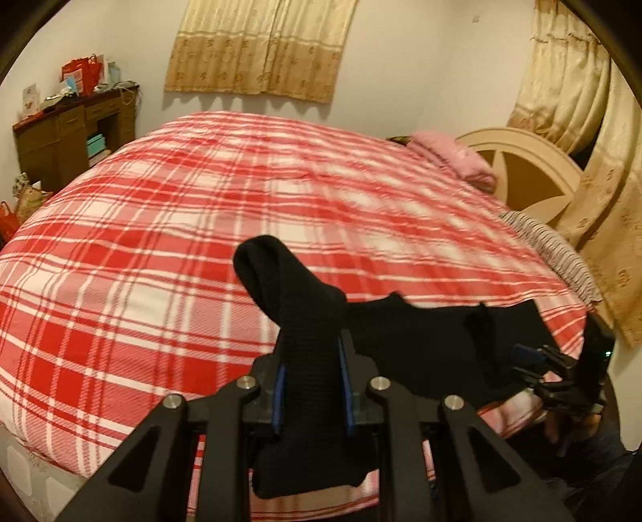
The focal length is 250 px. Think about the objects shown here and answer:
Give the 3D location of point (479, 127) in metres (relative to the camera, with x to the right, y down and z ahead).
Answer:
(1.279, -1.126, 1.309)

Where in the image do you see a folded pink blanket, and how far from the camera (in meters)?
[454, 161], 1.133 meters

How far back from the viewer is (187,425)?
61 mm

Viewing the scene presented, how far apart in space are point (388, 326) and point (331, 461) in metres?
0.204

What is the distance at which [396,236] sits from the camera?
43.7 cm

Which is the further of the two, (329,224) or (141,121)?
(141,121)

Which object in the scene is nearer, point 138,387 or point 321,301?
point 321,301

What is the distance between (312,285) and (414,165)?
115.4 cm

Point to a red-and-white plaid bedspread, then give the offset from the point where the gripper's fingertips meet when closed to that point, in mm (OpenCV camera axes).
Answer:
[169, 257], offset (-170, -54, 125)

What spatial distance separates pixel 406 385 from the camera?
0.218 metres

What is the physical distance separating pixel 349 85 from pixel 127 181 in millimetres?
2206

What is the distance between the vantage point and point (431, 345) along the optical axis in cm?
25.9

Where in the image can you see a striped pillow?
(554, 253)

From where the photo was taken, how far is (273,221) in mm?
371

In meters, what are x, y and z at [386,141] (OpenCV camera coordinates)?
(0.484, -0.875, 1.402)

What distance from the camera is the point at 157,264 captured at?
24.1cm

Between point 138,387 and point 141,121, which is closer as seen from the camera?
point 138,387

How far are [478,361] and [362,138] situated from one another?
131.7 cm

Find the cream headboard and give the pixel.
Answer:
[534,177]

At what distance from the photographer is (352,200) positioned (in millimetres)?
505

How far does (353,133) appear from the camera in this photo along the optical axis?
1.295 m
